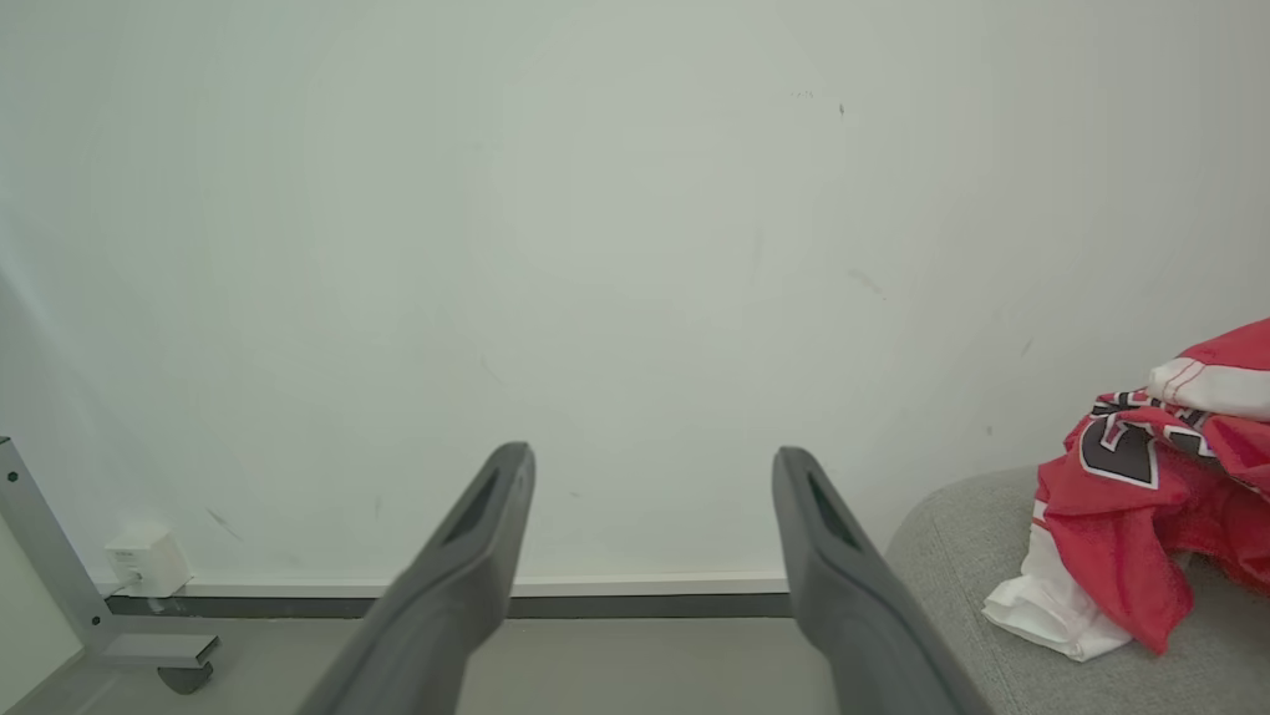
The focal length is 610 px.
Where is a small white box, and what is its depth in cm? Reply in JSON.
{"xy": [145, 552], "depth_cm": 87.0}
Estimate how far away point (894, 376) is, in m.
0.65
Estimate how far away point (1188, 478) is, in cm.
26.7
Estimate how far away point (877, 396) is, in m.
0.66
